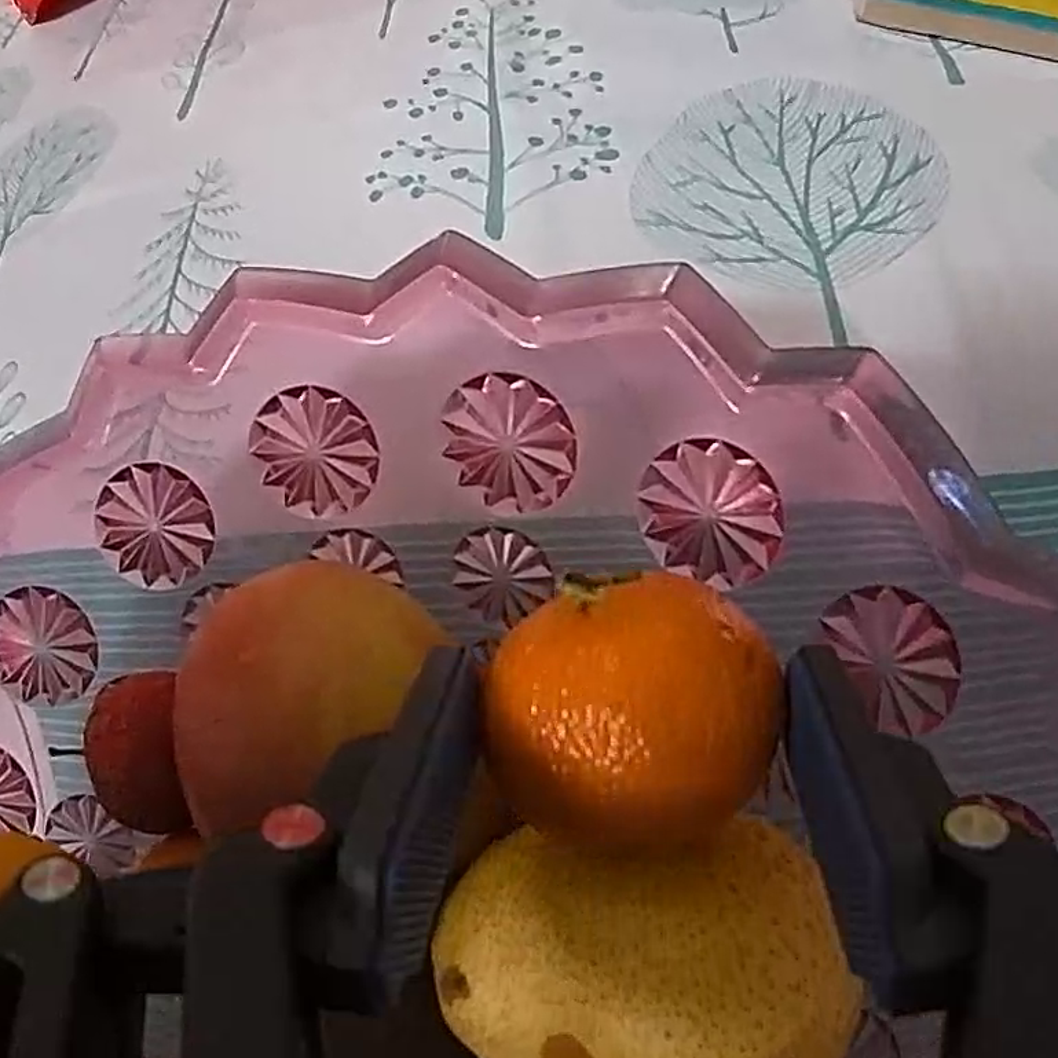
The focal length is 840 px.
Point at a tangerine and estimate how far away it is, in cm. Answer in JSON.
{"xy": [636, 705], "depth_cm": 10.3}
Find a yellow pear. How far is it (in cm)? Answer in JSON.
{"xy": [650, 973], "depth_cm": 10.2}
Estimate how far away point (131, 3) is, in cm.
35.2
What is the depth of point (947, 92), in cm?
25.9
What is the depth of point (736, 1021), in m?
0.097
